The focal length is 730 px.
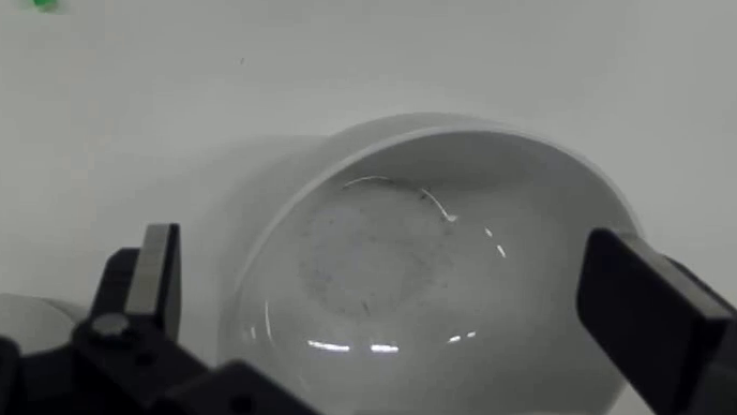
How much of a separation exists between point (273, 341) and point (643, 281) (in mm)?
203

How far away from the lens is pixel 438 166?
0.30m

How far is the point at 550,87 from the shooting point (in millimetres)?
325

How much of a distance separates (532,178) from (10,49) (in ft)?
0.65

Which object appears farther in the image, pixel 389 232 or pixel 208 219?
pixel 389 232

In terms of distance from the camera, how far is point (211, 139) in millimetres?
286

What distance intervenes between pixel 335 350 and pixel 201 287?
0.225 ft

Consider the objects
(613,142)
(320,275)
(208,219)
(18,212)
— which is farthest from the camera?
(613,142)

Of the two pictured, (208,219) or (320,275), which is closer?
(208,219)

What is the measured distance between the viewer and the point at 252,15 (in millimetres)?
274

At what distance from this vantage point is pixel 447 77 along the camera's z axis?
30.9cm

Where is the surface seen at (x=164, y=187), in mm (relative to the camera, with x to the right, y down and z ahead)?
(-82, -8, 287)

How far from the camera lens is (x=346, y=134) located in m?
0.30

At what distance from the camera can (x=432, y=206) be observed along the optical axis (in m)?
0.32

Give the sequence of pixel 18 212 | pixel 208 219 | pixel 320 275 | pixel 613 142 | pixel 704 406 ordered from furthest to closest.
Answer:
pixel 613 142 → pixel 320 275 → pixel 208 219 → pixel 18 212 → pixel 704 406

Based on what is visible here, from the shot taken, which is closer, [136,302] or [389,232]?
[136,302]

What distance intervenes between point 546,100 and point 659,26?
5.5 centimetres

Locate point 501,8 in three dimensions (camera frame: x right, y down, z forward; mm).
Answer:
(52, -80, 305)

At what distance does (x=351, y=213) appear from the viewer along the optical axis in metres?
0.31

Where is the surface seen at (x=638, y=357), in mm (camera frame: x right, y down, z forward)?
(50, 28, 153)

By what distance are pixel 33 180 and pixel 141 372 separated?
0.648 ft

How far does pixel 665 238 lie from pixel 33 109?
290mm

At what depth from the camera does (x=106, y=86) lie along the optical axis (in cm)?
26.5
